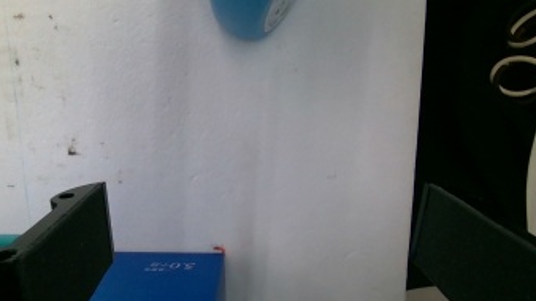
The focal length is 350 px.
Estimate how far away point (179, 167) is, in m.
0.258
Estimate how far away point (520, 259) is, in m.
0.068
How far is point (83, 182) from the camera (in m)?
0.263
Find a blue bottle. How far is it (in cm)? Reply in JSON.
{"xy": [249, 18], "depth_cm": 21.0}
